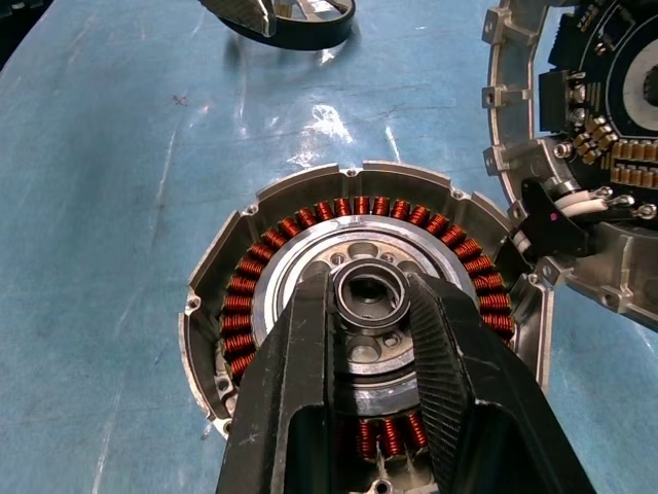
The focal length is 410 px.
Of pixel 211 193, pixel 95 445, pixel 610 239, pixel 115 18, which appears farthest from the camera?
pixel 115 18

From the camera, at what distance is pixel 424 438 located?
0.272 ft

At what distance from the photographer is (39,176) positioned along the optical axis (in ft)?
0.590

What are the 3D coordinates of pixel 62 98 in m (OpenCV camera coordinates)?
(-0.141, -0.081, 0.217)

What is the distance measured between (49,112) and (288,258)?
0.178m

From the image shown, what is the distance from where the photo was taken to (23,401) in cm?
12.0

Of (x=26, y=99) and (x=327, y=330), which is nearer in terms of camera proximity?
(x=327, y=330)

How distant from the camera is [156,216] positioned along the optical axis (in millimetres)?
159

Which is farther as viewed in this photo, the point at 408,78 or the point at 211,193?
the point at 408,78

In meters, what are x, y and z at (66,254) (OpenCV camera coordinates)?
(-0.097, 0.002, 0.152)

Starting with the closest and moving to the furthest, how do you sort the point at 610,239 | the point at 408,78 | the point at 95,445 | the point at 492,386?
the point at 492,386 → the point at 610,239 → the point at 95,445 → the point at 408,78

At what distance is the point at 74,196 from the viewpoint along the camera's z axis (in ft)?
0.559

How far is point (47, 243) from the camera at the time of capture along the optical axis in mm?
156

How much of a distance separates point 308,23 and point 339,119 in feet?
0.231

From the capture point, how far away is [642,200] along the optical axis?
0.256ft

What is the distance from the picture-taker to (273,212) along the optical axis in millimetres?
126

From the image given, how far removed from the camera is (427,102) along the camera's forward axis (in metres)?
0.190

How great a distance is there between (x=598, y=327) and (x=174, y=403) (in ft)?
0.418

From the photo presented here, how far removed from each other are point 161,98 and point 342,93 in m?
0.093

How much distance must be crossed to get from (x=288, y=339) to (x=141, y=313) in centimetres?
8.2

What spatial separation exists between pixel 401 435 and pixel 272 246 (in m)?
0.062

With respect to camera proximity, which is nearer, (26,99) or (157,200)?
(157,200)

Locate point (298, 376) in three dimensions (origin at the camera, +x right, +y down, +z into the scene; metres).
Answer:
(-0.004, 0.020, 0.064)
